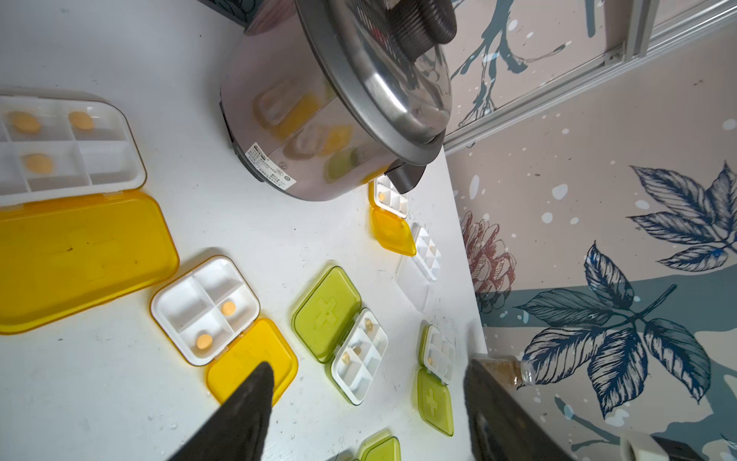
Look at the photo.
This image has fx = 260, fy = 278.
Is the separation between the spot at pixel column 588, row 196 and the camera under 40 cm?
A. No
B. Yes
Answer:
A.
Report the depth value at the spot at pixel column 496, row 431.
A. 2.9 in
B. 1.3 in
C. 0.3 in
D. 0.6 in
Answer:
A.
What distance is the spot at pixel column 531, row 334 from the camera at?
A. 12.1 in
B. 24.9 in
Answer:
B.
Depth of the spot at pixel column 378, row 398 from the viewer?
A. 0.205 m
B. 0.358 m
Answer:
B.
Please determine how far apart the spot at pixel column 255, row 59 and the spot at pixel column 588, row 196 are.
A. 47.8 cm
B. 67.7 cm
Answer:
B.
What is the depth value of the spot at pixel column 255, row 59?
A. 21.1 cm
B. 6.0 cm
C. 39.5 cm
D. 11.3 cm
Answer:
A.
